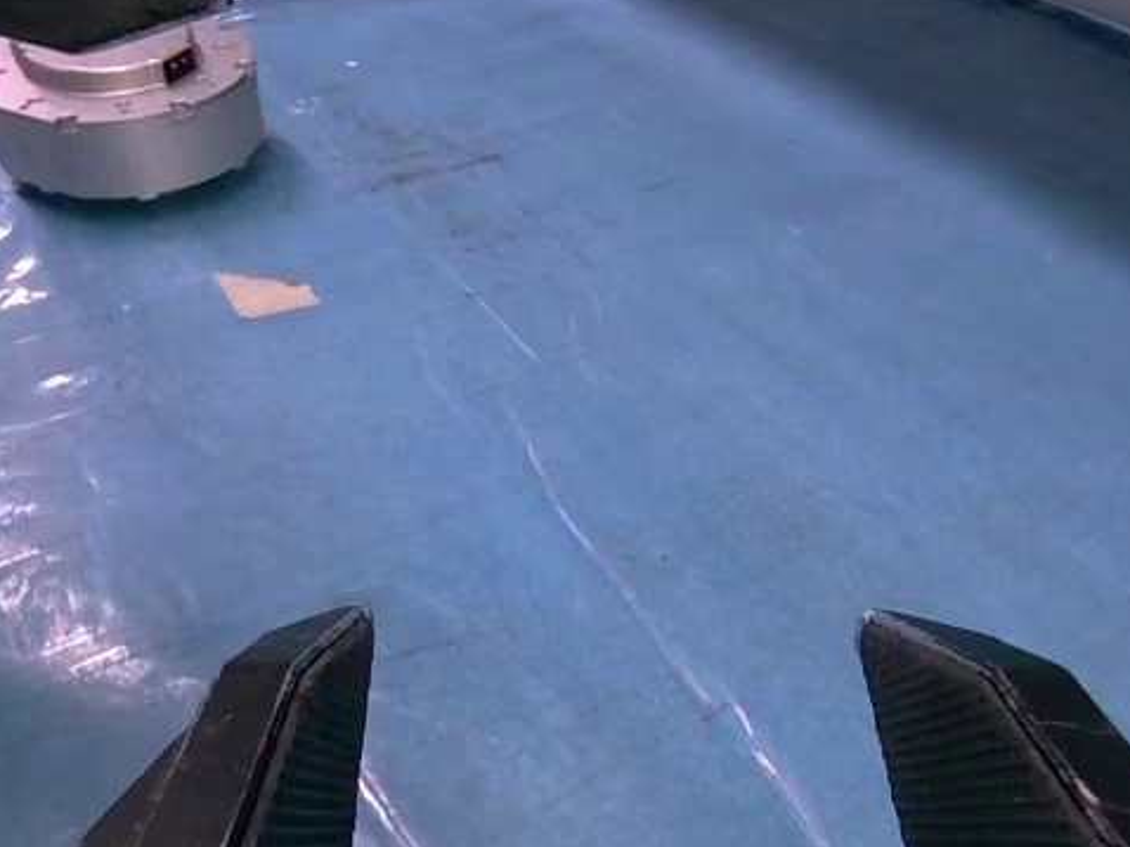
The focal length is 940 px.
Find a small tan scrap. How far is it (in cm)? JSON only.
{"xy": [265, 294], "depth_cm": 29.9}
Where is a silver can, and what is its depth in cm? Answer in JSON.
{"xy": [117, 107], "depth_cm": 29.8}
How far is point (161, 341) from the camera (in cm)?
27.9
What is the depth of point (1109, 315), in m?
0.312
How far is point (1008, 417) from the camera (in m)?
0.274
